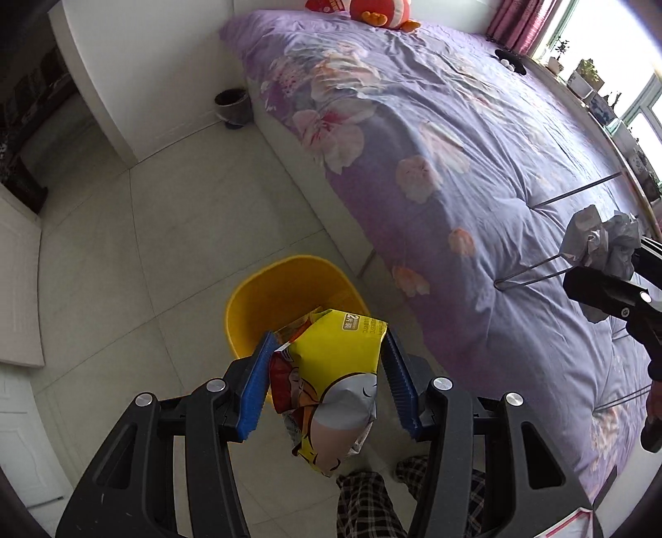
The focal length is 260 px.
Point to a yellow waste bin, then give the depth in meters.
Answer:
[265,290], 0.440 meters

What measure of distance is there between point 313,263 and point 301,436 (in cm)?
33.3

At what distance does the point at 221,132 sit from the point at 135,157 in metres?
0.448

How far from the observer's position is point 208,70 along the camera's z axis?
2.331ft

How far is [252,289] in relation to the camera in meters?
0.406

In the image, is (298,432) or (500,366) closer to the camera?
(298,432)

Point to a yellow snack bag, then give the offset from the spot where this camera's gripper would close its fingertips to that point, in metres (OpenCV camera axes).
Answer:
(331, 385), offset (0.001, 0.006, -0.045)

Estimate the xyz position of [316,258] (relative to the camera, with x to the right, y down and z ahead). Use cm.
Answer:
(-2.2, -2.2, 39.7)

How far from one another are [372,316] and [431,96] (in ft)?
2.073

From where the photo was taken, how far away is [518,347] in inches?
11.15

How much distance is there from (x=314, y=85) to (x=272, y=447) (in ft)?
3.048

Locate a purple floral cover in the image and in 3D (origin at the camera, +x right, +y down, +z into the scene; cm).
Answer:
(455,145), at (23.1, -23.4, 38.3)

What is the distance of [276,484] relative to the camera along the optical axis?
55.6 centimetres

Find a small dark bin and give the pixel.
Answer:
(233, 104)

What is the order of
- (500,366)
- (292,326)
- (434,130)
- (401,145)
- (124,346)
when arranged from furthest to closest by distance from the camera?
(124,346), (292,326), (434,130), (401,145), (500,366)

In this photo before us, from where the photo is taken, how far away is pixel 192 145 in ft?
3.049

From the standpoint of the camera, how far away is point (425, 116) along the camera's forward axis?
0.404 meters

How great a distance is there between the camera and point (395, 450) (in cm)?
62.0

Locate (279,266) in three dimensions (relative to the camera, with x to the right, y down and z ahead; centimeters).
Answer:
(-8.0, -1.0, 39.6)

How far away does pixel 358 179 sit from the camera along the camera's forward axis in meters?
0.403

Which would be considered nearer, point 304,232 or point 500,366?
point 500,366
